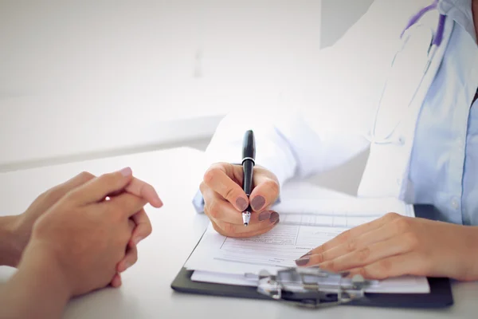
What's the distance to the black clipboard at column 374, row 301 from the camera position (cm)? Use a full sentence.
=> Seen from the camera, the black clipboard at column 374, row 301 lies at a depth of 46.0 centimeters.
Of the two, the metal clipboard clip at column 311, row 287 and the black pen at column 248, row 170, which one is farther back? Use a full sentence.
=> Of the metal clipboard clip at column 311, row 287 and the black pen at column 248, row 170, the one farther from the camera is the black pen.
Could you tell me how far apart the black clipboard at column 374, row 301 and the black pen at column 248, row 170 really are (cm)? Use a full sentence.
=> As the crow flies, the black clipboard at column 374, row 301 to the black pen at column 248, row 170 is 19.4 centimeters.
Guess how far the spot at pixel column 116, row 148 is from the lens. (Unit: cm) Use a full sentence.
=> Relative to the camera, the spot at pixel column 116, row 148 sits at a depth of 74.9 centimeters.
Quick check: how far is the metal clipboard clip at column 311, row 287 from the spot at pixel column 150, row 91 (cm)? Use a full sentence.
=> Measured point to point, the metal clipboard clip at column 311, row 287 and the spot at pixel column 150, row 91 are 38.2 centimeters apart.
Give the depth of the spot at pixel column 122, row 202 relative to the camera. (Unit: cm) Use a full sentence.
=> The spot at pixel column 122, row 202 has a depth from the camera of 50.7 centimeters.
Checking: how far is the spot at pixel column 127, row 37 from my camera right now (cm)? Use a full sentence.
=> The distance between the lens and the spot at pixel column 127, row 37 is 71.1 centimeters.
